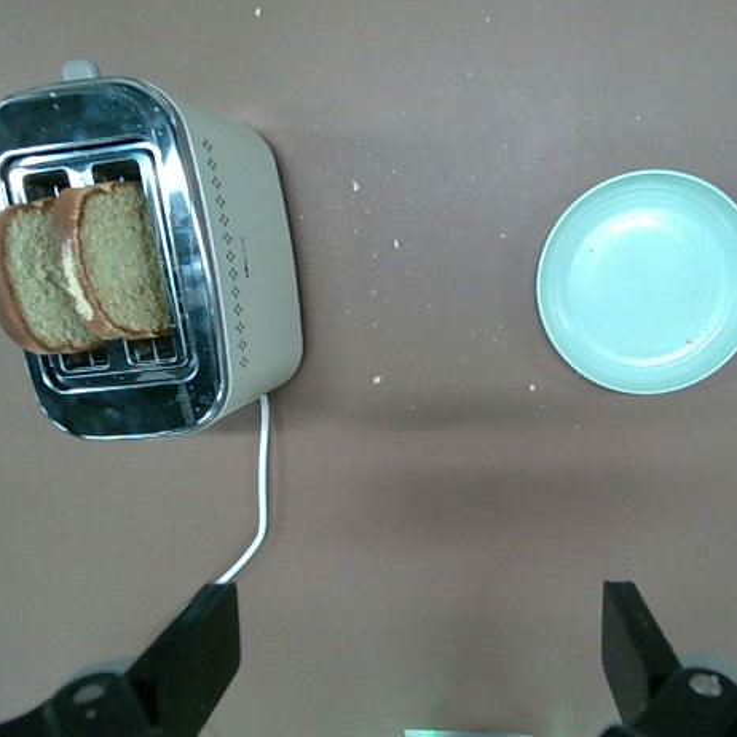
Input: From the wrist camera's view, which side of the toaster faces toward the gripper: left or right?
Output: right
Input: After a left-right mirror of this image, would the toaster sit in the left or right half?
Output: right
